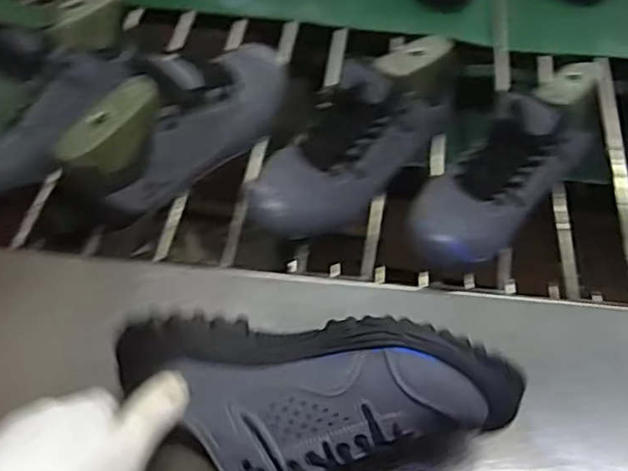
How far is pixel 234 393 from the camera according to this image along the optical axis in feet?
1.441

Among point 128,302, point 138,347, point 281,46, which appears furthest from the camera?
point 281,46

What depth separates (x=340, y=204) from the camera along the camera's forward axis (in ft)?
2.182

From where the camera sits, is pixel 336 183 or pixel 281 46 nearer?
pixel 336 183

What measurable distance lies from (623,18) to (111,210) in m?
0.901

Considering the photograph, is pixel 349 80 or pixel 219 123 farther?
pixel 219 123

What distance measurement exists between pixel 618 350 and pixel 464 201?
20.2 centimetres

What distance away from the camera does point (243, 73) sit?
0.728 metres

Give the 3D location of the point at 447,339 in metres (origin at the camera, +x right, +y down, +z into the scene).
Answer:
(0.094, 0.072, 0.436)

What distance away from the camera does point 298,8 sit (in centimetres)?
87.5

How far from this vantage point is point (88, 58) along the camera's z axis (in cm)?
71.2

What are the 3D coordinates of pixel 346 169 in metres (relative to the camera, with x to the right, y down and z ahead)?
(0.035, -0.068, 0.646)

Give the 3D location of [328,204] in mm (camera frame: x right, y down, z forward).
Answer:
(17, -32, 654)

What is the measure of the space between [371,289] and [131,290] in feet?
0.760

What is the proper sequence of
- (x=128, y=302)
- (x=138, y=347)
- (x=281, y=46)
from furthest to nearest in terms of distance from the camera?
(x=281, y=46) > (x=128, y=302) > (x=138, y=347)

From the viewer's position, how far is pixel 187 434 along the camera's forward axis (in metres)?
0.437

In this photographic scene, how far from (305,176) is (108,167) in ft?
0.623

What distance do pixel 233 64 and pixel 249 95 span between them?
0.160 feet

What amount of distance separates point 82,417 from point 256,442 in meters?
0.109

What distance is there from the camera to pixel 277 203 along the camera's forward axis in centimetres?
62.5

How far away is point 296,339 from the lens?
0.463 meters

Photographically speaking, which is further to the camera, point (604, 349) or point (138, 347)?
point (604, 349)

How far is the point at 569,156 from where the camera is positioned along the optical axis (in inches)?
25.22
